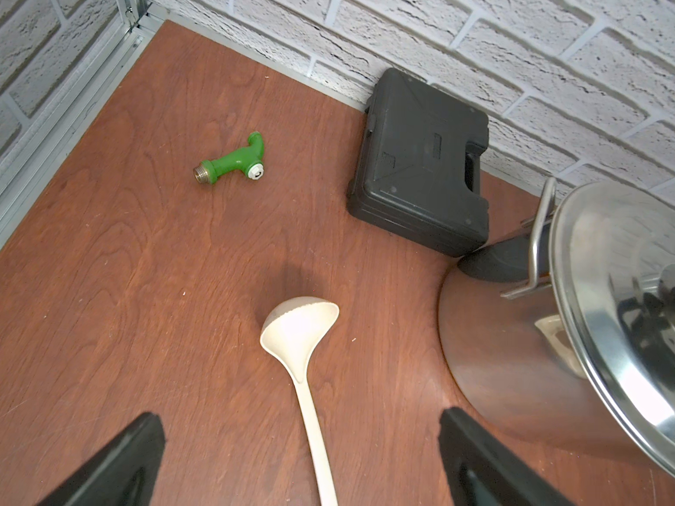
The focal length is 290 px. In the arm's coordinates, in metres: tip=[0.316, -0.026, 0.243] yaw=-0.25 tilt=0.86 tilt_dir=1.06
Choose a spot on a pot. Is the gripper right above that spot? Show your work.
Pot: pixel (582, 312)
Where the gripper would land: (239, 385)
Error right in the picture ≈ 0.247 m
Error up in the picture ≈ 0.054 m
Picture right, in the arm's axes = (cos(yaw), sin(yaw)) = (cos(-0.25), sin(-0.25)) = (0.969, -0.247)
Picture up, in the arm's axes = (-sin(yaw), cos(yaw)) = (0.247, 0.969)
Move = error right · picture right + error up · picture up = 0.247 · (0.969, -0.247) + 0.054 · (0.247, 0.969) = (0.253, -0.009) m
New position = tip + move = (0.316, -0.026) + (0.253, -0.009) = (0.569, -0.035) m
Distance to move = √(0.253² + (-0.009)²) = 0.253 m
Lined up (within 0.02 m)? 0.253 ≥ 0.02, so no
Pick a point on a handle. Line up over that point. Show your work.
Handle: pixel (302, 387)
Where the gripper would land: (239, 385)
Error right in the picture ≈ 0.066 m
Error up in the picture ≈ -0.003 m
Picture right, in the arm's axes = (cos(yaw), sin(yaw)) = (cos(-0.25), sin(-0.25)) = (0.969, -0.247)
Picture up, in the arm's axes = (-sin(yaw), cos(yaw)) = (0.247, 0.969)
Move = error right · picture right + error up · picture up = 0.066 · (0.969, -0.247) + (-0.003) · (0.247, 0.969) = (0.063, -0.019) m
New position = tip + move = (0.316, -0.026) + (0.063, -0.019) = (0.379, -0.045) m
Distance to move = √(0.063² + (-0.019)²) = 0.066 m
Lined up already (within 0.02 m)? 0.066 ≥ 0.02, so no
